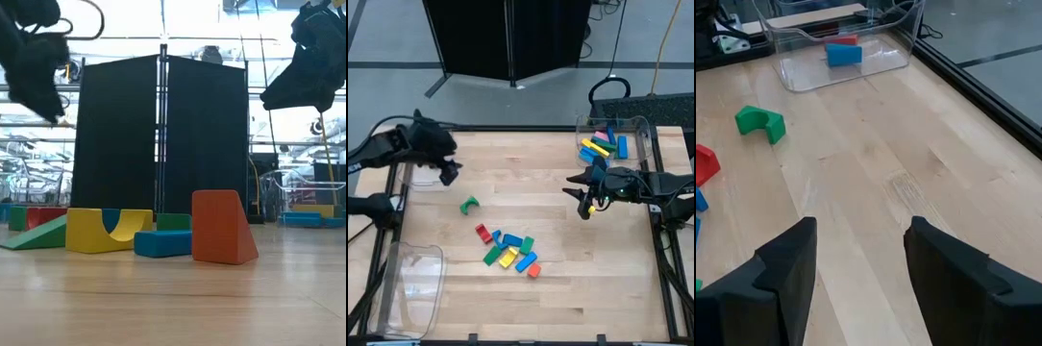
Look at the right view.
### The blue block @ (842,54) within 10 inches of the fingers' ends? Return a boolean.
false

